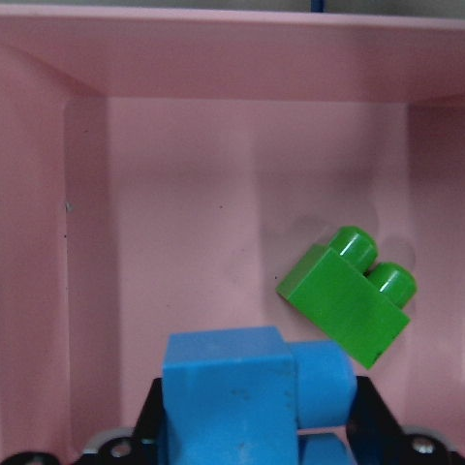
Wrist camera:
Q: How would you describe where the blue block near (227, 380) is, relative to the fingers, on all three gripper axes? Roughly is fine.
A: Left by 1 centimeter, up by 2 centimeters, back by 3 centimeters
